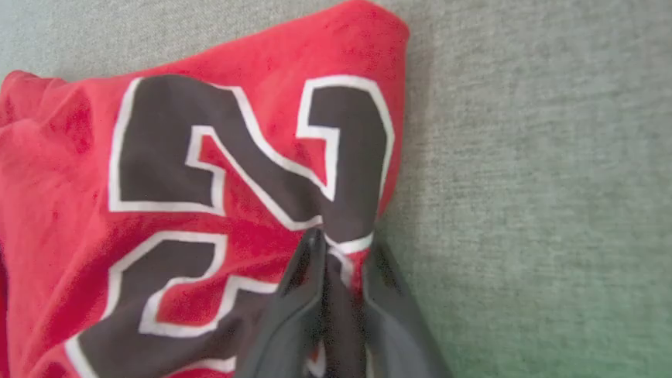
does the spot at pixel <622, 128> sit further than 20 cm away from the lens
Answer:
No.
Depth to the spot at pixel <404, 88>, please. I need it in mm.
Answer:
About 97 mm from the camera.
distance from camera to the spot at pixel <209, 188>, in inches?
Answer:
3.9 in from the camera.
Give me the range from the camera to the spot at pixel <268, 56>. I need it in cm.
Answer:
Somewhere near 9.9 cm.
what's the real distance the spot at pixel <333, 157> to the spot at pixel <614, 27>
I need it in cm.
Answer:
Around 6.6 cm.
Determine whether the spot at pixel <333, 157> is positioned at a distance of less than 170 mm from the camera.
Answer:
Yes.
